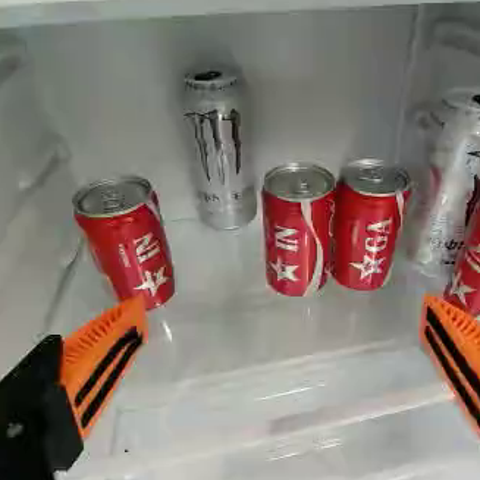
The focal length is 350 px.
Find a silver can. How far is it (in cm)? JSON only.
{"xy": [215, 100], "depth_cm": 30.0}
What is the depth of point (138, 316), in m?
0.18
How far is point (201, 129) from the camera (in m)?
0.31
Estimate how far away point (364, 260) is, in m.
0.29
